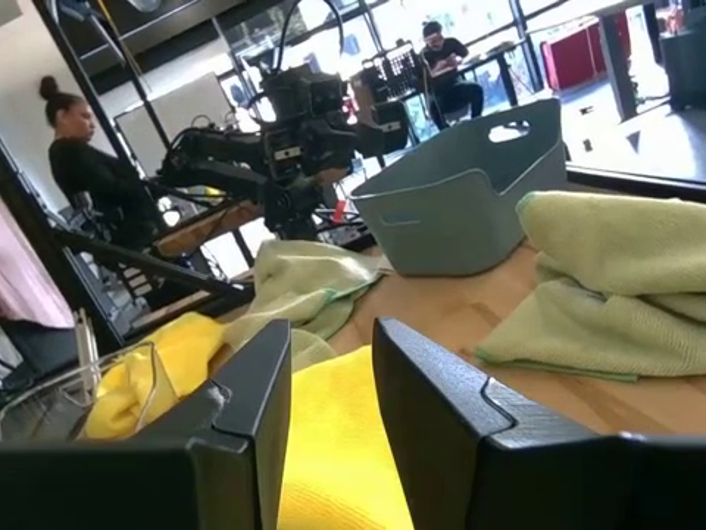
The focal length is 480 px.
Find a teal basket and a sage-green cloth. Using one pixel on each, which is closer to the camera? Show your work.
Teal basket: pixel (436, 205), depth ~ 51.1 cm
Sage-green cloth: pixel (647, 304), depth ~ 31.2 cm
Depths: 31.2 < 51.1
Answer: sage-green cloth
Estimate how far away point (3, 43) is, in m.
3.728
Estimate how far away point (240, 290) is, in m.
0.793
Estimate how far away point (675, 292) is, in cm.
29.9
